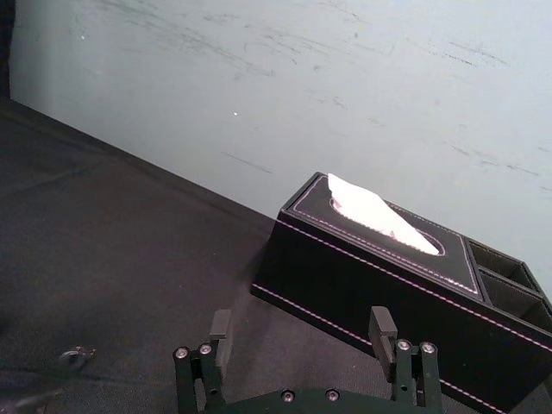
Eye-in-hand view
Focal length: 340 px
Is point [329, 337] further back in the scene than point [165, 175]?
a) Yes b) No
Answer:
b) No
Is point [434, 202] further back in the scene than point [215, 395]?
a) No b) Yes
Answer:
b) Yes
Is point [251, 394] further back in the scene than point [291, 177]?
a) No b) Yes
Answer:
a) No
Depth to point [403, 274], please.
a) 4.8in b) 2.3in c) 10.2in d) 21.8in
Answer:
c) 10.2in
